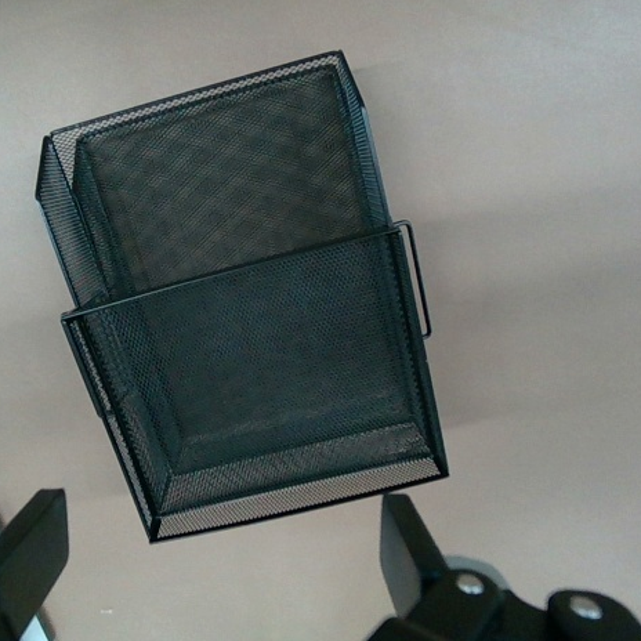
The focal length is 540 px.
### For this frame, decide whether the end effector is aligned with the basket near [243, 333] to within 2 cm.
yes

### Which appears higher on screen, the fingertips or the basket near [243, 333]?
the basket near [243, 333]

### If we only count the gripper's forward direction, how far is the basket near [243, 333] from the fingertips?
377 mm

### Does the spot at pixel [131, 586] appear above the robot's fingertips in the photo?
no

